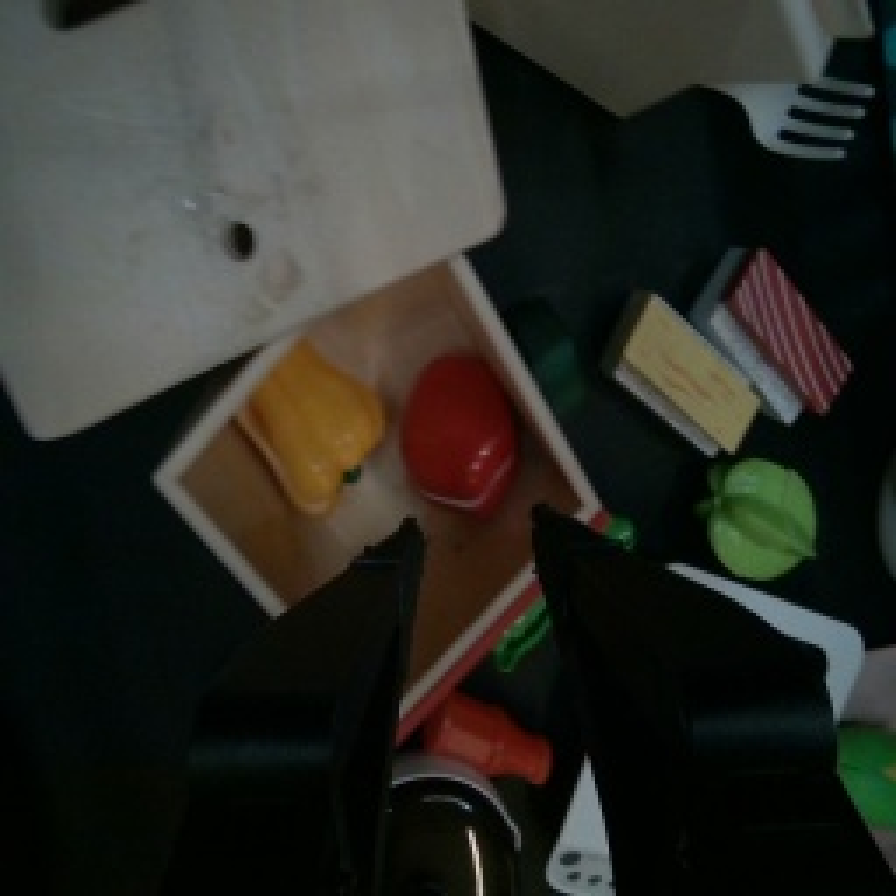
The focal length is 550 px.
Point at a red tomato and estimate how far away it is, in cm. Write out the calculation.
Pixel: (456, 432)
Edge pixels: (400, 434), (516, 434)
Span in the image = 516 − 400 = 116 px
Real span ≈ 5.1 cm
Distance = focal length × real span / span in the image = 550 × 5.1 / 116 = 24.2 cm
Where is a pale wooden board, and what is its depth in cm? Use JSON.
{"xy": [211, 159], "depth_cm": 15.0}
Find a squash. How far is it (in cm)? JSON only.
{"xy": [316, 425], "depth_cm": 23.0}
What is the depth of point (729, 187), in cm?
27.5
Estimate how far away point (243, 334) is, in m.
0.161
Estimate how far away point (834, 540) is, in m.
0.326
